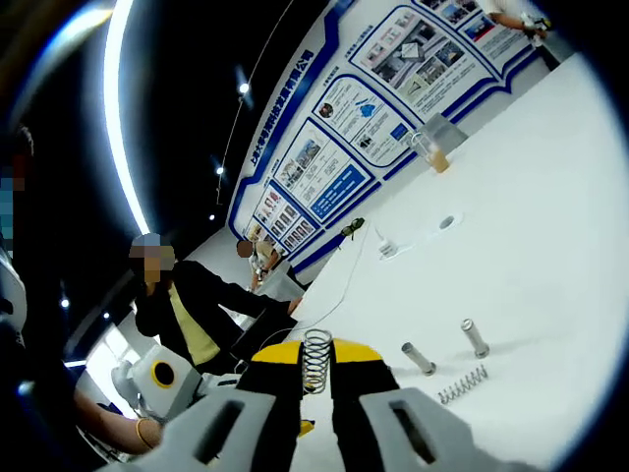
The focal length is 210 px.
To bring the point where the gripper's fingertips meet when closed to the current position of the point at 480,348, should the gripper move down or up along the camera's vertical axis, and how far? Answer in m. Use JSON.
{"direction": "down", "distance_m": 0.040}

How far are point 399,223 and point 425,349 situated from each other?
1.651 ft

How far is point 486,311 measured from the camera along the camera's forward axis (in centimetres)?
16.9

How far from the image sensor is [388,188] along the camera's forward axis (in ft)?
7.333

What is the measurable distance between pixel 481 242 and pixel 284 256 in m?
4.169

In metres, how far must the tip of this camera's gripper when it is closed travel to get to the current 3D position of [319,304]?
0.557

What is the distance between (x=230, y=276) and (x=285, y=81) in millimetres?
4176

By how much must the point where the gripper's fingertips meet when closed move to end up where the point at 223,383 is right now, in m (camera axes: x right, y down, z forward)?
(-0.101, 0.082, 0.035)

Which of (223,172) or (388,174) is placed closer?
(388,174)

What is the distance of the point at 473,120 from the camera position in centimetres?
124.7

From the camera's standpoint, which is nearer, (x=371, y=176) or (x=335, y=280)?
(x=335, y=280)

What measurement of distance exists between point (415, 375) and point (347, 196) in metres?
2.549

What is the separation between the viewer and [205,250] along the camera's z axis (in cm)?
447.3

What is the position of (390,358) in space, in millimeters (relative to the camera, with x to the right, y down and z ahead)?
(101, 161, 244)

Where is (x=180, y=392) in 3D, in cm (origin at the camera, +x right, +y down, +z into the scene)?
(-12.9, 14.1, 12.2)

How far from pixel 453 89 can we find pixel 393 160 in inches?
41.22

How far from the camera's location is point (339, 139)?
2.134m

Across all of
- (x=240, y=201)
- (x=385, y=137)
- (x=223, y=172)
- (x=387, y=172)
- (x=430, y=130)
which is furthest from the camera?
(x=240, y=201)

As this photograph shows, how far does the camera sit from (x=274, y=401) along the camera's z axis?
51mm

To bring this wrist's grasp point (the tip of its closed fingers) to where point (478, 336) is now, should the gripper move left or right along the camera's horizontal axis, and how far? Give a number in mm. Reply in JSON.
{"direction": "right", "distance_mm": 140}

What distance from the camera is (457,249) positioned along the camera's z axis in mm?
303

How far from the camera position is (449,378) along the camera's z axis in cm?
14.7

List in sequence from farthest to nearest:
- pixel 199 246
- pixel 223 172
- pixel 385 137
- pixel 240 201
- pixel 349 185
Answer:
pixel 199 246
pixel 240 201
pixel 223 172
pixel 349 185
pixel 385 137

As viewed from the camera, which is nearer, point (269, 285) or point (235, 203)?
point (269, 285)

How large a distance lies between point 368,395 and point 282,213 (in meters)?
3.513

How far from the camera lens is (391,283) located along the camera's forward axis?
409mm

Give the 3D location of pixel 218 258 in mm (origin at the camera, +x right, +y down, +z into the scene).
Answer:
(-2402, 366, 4576)
